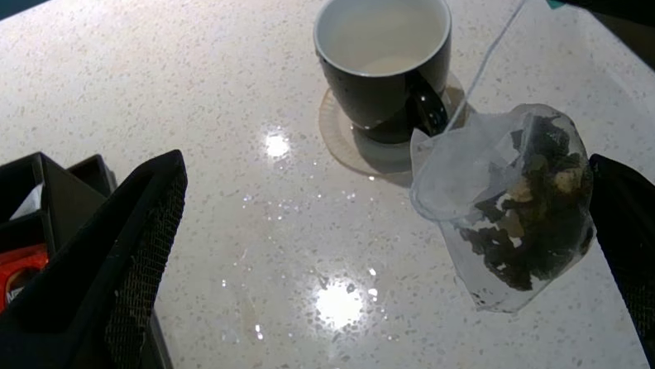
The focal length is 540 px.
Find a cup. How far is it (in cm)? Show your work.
Position in the image: (383, 23)
Endpoints: (319, 60), (449, 60)
Span in pixels = 449 - 319 = 130 px
True span: about 8.4 cm
Distance = focal length * true span / span in pixels = 540 * 8.4 / 130 = 34.9 cm
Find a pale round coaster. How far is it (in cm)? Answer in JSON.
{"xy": [375, 158], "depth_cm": 41.5}
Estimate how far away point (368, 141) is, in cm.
42.3
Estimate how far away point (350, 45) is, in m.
0.36
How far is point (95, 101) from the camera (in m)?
0.49
